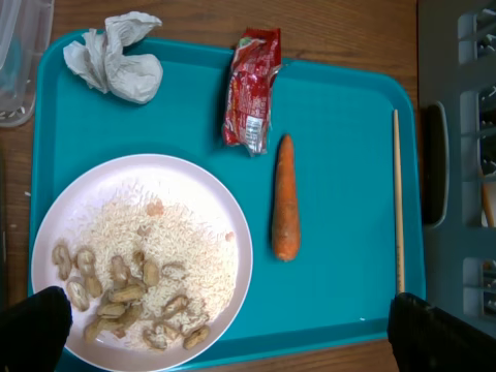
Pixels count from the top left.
Measured along the approach axis, the fingertips are short of the white plate @ (171, 177) by 8.3 in.
Along the tool axis, the red crinkled snack wrapper @ (257, 58) sits beyond the tool tip by 11.4 in.
The left/right displacement of the red crinkled snack wrapper @ (257, 58) relative to the tool tip is 1.1 in right.
Distance from the claw tips to the tray @ (319, 296) is estimated at 11.7 in.
On the wrist cam picture, the red crinkled snack wrapper @ (257, 58) is away from where the fingers aim, vertically, by 1.6 in up.
Centering the tool tip on the white plate @ (171, 177) calls for a sideways translation of 2.1 in left.
